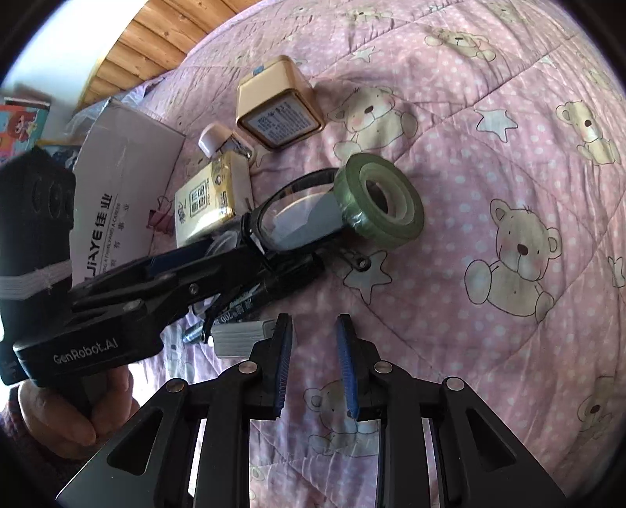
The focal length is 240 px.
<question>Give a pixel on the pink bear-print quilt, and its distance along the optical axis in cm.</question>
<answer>column 488, row 136, 9.7 cm</answer>
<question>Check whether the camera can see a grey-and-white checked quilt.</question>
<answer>No</answer>
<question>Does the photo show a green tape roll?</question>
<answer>Yes</answer>
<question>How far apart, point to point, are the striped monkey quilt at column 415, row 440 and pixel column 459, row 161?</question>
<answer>I'd need a view that shows the striped monkey quilt, and this one doesn't.</answer>
